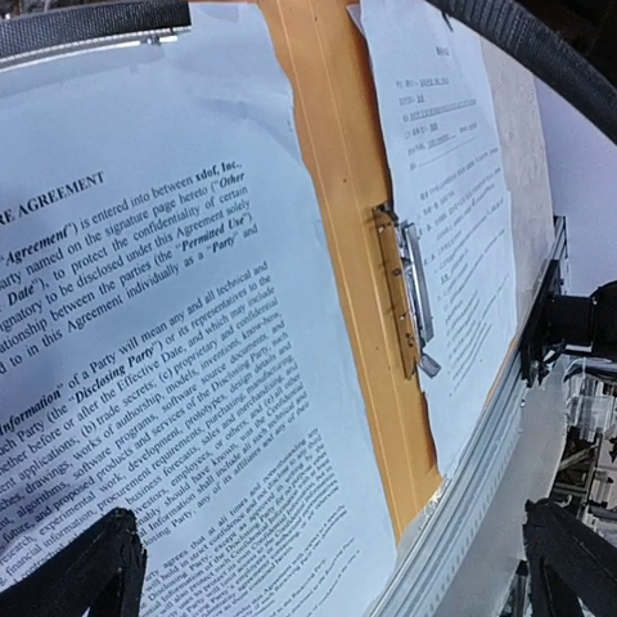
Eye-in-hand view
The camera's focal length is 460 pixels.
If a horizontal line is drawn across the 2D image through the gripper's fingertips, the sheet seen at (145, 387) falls above it.
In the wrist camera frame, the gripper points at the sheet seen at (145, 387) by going up.
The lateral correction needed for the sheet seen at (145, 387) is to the left.
